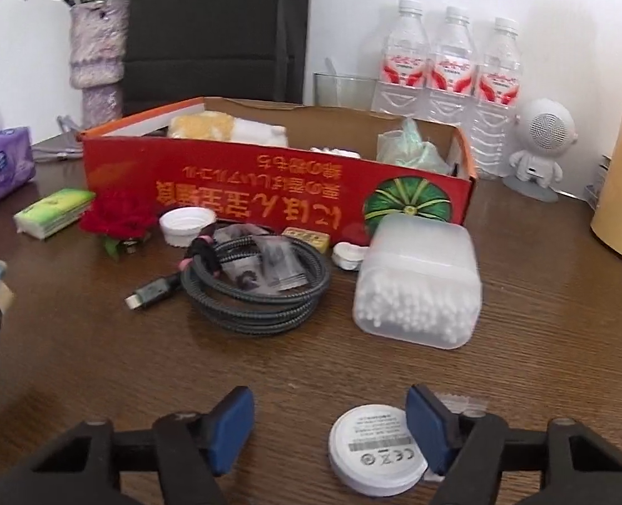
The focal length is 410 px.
What's the depth to the surface at (76, 334) (cm)?
20.1 centimeters
What's the depth to the surface at (570, 57) (cm)?
44.3 centimeters
What's the depth to the surface at (382, 306) (cm)?
20.9 centimeters
